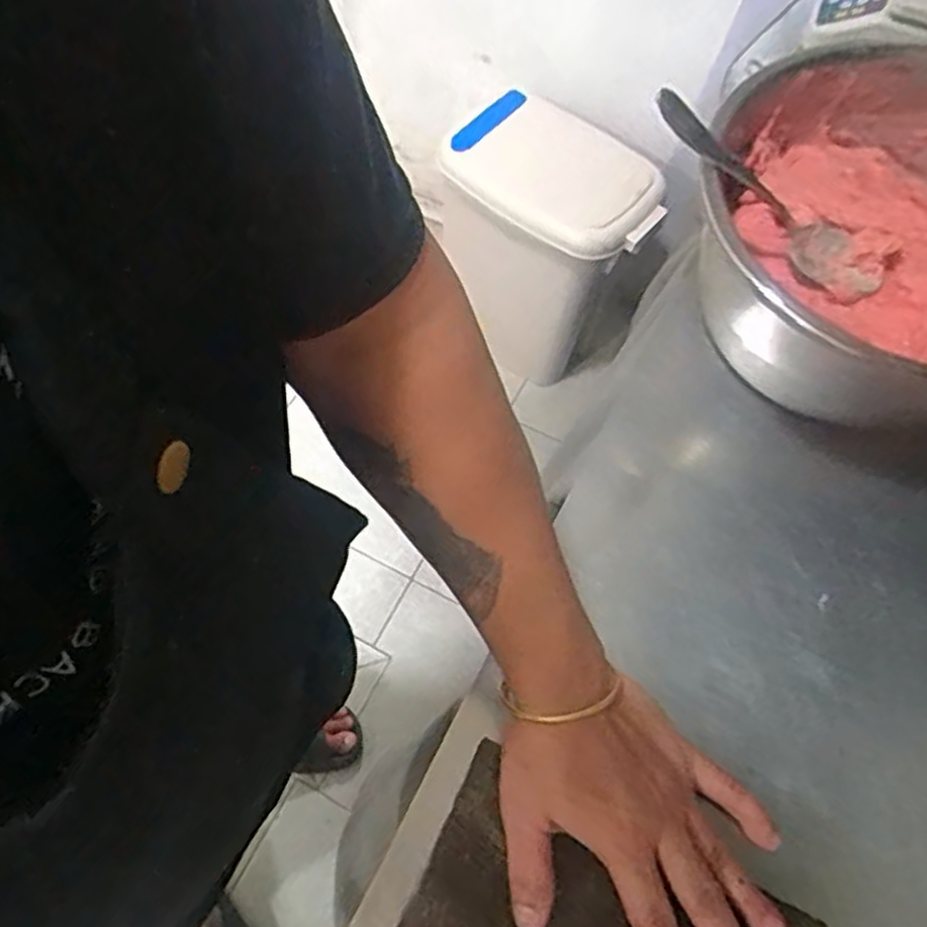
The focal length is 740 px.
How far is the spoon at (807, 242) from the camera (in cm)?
49.7
